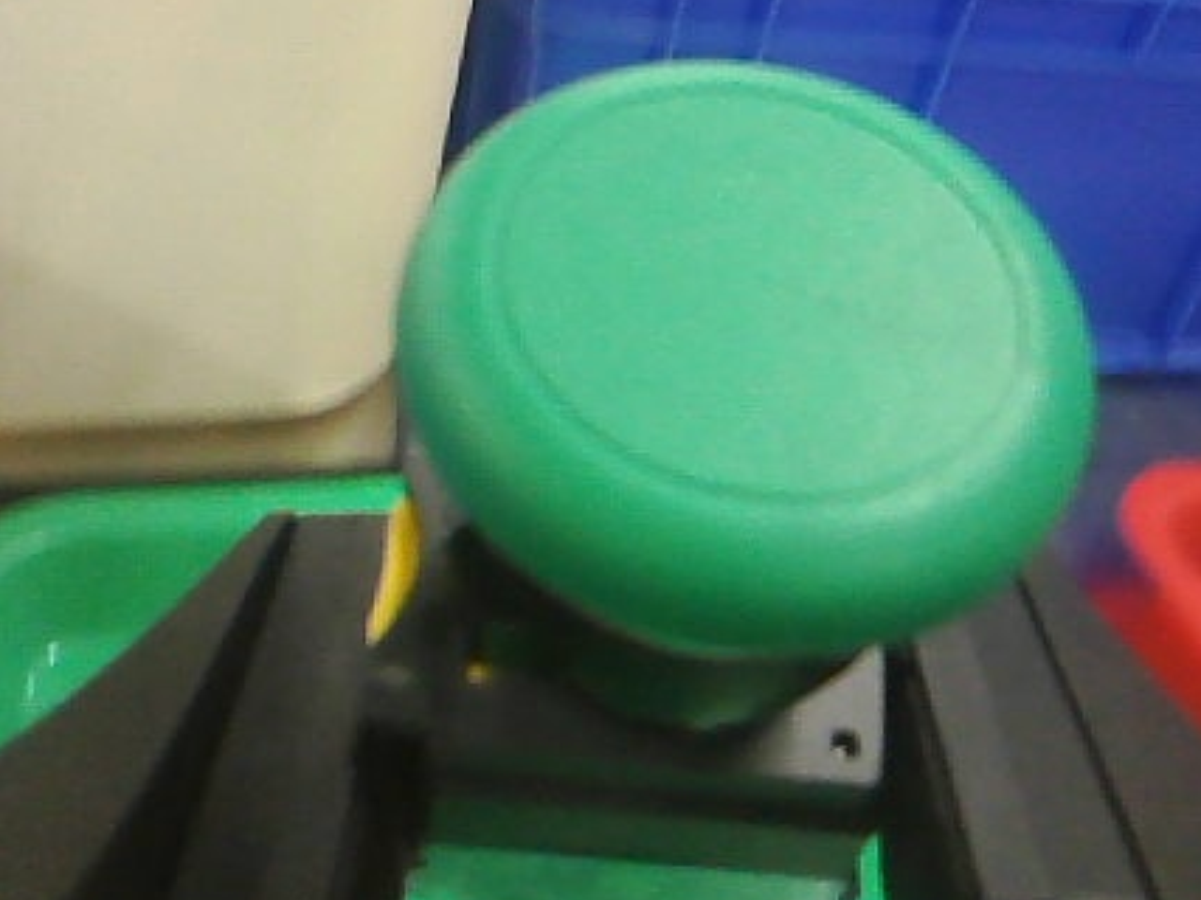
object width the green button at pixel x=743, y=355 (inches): 1.5
